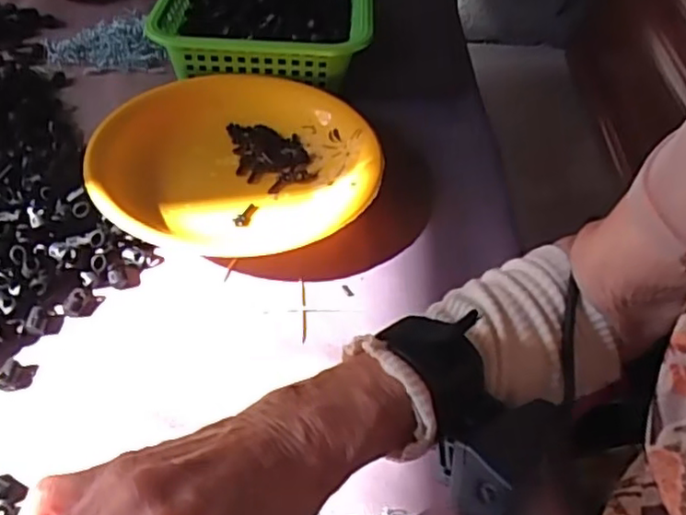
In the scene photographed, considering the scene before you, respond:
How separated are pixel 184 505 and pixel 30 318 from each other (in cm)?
27.6

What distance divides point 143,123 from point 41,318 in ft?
0.68

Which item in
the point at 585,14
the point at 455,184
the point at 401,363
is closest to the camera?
the point at 401,363

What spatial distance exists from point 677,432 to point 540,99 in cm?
147.5

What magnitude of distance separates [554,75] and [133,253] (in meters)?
1.47

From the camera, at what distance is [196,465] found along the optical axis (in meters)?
0.23

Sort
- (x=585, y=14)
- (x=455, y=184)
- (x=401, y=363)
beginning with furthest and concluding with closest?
(x=585, y=14) → (x=455, y=184) → (x=401, y=363)

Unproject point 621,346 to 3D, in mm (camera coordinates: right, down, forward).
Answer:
(147, 47, 375)

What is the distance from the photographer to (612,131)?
5.233ft

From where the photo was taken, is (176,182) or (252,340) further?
(176,182)

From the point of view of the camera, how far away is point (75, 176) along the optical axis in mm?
500

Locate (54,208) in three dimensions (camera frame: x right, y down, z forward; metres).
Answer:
(-0.229, -0.039, 0.483)

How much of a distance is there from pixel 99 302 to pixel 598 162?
4.471 feet

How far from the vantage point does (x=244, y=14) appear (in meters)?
0.66

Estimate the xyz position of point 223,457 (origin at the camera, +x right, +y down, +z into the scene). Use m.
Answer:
(-0.046, 0.074, 0.242)

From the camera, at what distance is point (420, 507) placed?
38.5cm

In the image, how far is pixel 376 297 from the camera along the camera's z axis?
0.49 m

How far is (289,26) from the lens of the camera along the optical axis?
2.201 ft

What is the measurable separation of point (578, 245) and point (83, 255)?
0.34m

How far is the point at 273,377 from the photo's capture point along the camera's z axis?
0.44 metres

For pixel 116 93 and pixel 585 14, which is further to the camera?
pixel 585 14

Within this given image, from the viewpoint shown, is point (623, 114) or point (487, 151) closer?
point (487, 151)

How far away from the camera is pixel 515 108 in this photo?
5.345 ft
